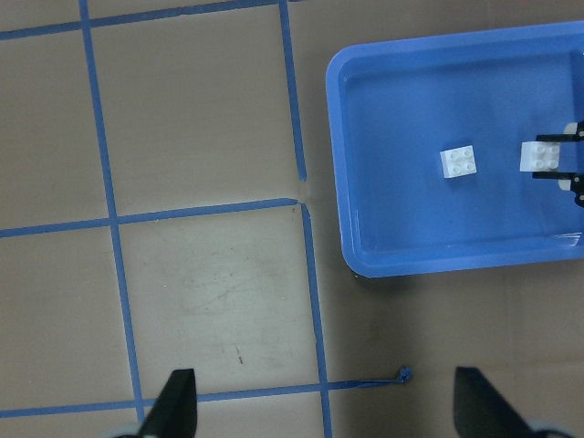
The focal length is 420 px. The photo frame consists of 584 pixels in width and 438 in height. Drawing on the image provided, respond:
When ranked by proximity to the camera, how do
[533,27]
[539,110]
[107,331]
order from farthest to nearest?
[107,331]
[539,110]
[533,27]

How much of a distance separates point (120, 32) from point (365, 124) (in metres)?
0.319

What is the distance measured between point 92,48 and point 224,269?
31.7 centimetres

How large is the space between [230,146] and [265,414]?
0.346 m

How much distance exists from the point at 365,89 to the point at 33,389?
0.575 m

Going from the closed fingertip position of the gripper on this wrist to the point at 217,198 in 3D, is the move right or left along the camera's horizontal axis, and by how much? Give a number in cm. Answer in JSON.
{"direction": "left", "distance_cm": 10.8}

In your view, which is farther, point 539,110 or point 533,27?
point 539,110

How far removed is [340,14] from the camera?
0.506 m

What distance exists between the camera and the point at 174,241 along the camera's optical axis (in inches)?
21.01

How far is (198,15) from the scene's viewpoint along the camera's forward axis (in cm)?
51.1

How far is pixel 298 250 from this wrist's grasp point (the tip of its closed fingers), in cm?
37.0

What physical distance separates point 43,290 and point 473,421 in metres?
0.562

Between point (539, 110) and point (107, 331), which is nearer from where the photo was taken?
point (539, 110)

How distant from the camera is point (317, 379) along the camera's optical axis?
1.776ft

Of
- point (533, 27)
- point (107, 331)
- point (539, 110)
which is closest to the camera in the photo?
point (533, 27)

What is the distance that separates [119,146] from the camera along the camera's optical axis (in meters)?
0.526

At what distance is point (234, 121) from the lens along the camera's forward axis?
1.706 feet

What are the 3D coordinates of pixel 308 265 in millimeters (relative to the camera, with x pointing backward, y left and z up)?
(-530, -18, -56)

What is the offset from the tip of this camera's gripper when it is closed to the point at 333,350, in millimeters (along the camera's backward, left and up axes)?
(-377, -37, -108)

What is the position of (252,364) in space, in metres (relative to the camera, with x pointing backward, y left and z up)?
(-0.543, 0.054, -0.184)

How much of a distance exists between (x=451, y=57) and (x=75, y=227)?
19.86 inches

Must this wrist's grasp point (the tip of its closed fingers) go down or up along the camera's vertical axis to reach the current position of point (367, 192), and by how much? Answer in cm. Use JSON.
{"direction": "up", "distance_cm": 9.3}

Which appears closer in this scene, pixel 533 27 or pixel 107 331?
pixel 533 27

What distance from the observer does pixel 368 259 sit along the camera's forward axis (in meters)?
0.512

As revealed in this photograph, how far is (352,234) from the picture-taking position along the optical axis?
1.628ft

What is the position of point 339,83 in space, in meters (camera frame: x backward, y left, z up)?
(-0.490, -0.053, 0.159)

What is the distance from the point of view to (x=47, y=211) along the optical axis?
1.756 feet
